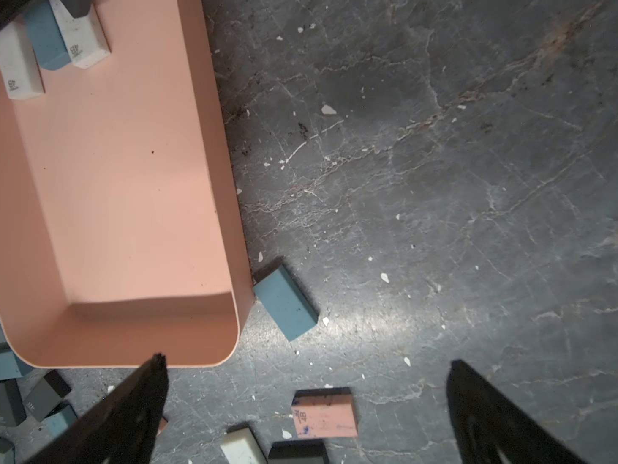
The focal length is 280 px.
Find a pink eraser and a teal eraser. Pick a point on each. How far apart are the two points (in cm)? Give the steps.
Pink eraser: at (323, 413), depth ≈ 20.2 cm
Teal eraser: at (289, 309), depth ≈ 19.4 cm
Offset across the image ≈ 7.5 cm
Depth offset = 20.2 - 19.4 = 0.8 cm
Straight-line distance = √(offset across the image² + depth offset²) = √(7.5² + 0.8²) = 7.5 cm
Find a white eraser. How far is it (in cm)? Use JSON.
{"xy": [11, 42], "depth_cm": 19.8}
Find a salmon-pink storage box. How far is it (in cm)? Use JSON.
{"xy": [93, 170], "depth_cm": 21.5}
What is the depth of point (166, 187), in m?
0.206
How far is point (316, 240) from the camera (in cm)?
19.2
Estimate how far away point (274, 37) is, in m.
0.176
